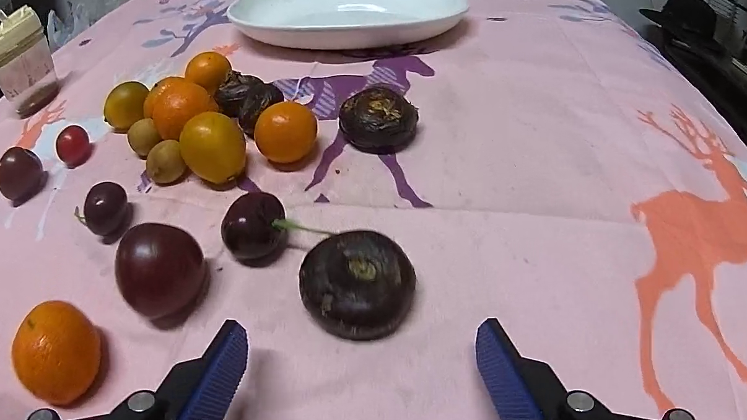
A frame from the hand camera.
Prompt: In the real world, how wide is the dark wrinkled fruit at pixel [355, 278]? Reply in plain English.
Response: To fit around the dark wrinkled fruit at pixel [355, 278], the fingers should spread 42 millimetres.

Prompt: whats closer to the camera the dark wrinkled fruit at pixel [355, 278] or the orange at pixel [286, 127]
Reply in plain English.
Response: Of the dark wrinkled fruit at pixel [355, 278] and the orange at pixel [286, 127], the one in front from the camera's view is the dark wrinkled fruit.

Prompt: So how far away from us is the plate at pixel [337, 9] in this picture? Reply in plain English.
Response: The plate at pixel [337, 9] lies at roughly 399 millimetres from the camera.

